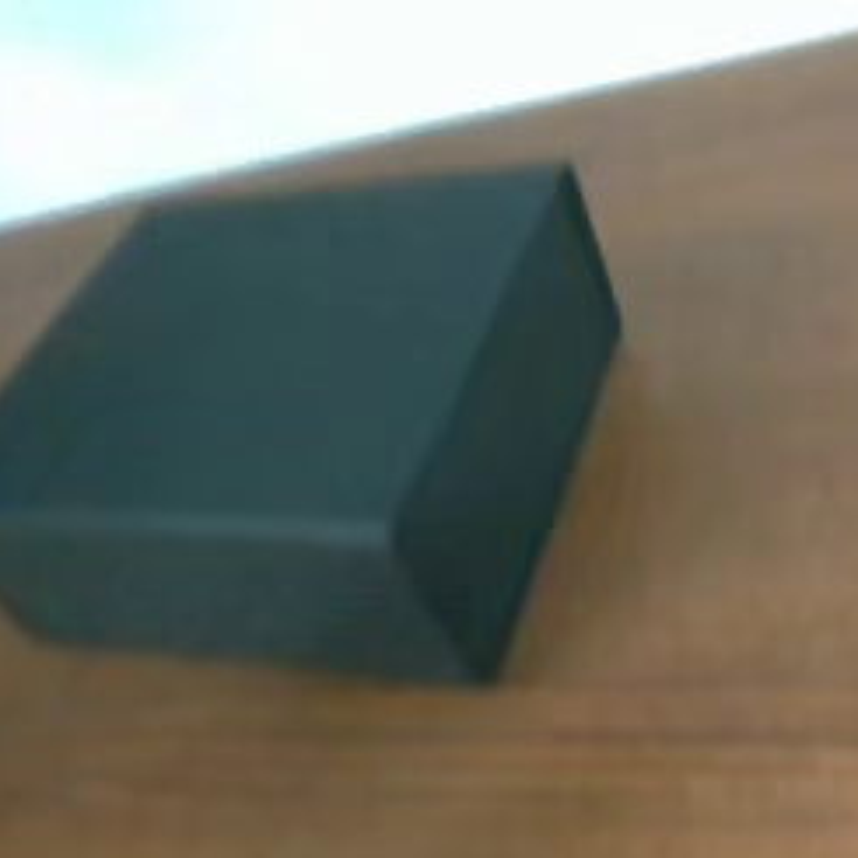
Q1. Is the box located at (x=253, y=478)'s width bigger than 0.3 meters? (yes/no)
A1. no

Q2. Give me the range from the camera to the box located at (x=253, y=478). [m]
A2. 0.353 meters

